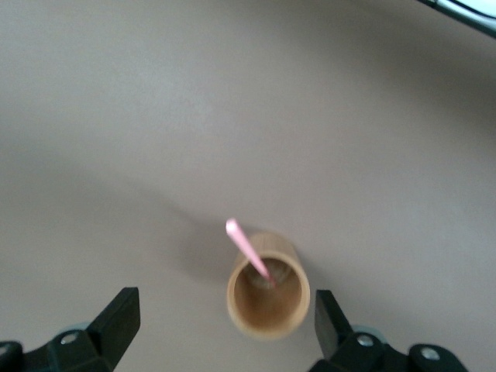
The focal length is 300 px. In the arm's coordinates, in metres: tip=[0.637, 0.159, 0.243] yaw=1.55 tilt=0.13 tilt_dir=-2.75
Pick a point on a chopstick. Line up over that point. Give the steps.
Chopstick: at (249, 249)
Spot straight below the gripper: (249, 231)
Offset right in the image ≈ 0.006 m
Offset up in the image ≈ 0.006 m (as if seen from straight overhead; perspective puts the point's pixel below the landing spot)
Image right, in the arm's axes = (cos(yaw), sin(yaw)) = (cos(1.55), sin(1.55)) = (0.021, 1.000)
Image up, in the arm's axes = (-sin(yaw), cos(yaw)) = (-1.000, 0.021)
Move = offset right · image right + offset up · image up = 0.006 · (0.021, 1.000) + 0.006 · (-1.000, 0.021) = (-0.006, 0.006) m
Goal = tip + move = (0.637, 0.159) + (-0.006, 0.006) = (0.631, 0.165) m
Length of the move = √((-0.006)² + 0.006²) = 0.008 m
Already lined up (within 0.02 m)? 0.008 < 0.02, so yes
